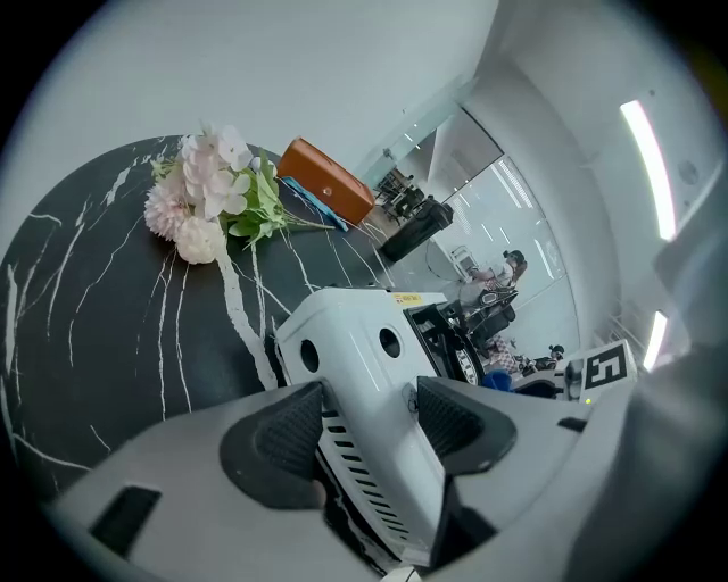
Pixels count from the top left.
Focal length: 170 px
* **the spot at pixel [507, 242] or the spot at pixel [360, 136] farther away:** The spot at pixel [507, 242]
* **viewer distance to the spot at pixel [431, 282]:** 8.2 feet
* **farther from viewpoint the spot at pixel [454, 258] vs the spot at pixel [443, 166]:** The spot at pixel [443, 166]
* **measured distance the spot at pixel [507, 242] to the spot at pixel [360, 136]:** 8.0 feet
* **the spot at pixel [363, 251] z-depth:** 1.3 feet
